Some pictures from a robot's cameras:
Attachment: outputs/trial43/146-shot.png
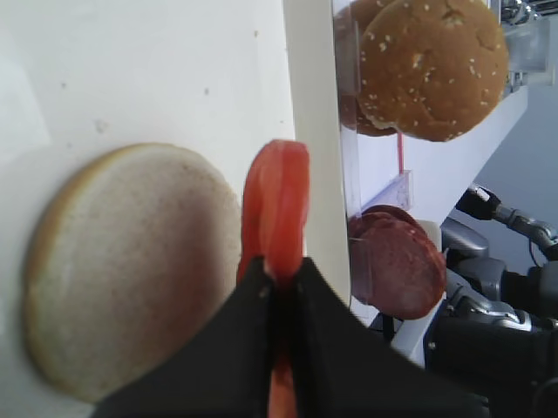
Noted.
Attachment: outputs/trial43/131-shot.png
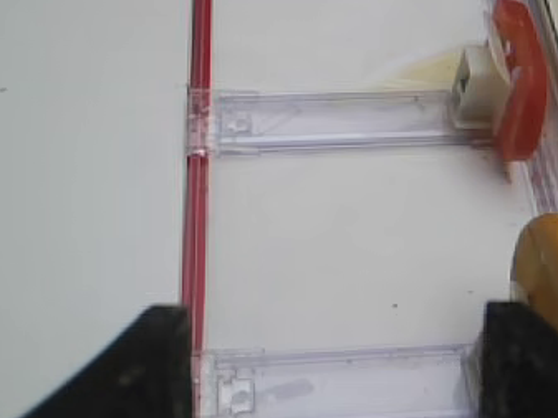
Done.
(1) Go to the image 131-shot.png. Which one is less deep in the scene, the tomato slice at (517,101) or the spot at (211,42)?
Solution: The tomato slice at (517,101)
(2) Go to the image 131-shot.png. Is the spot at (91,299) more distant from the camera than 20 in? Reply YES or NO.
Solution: NO
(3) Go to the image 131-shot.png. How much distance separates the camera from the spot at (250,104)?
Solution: 16.4 in
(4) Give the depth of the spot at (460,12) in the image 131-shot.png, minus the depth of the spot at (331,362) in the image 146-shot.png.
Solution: 15.0 in
